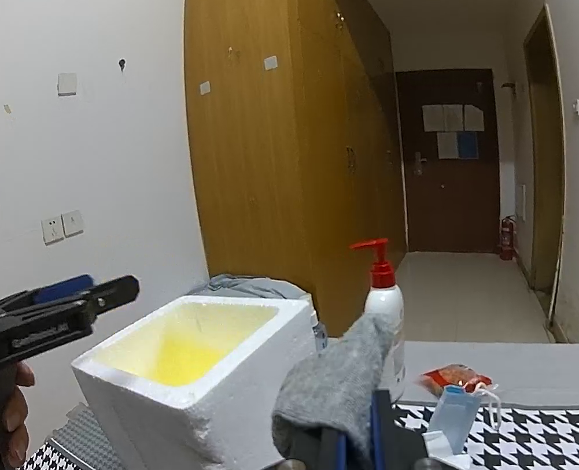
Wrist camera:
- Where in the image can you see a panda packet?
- Can't see any panda packet.
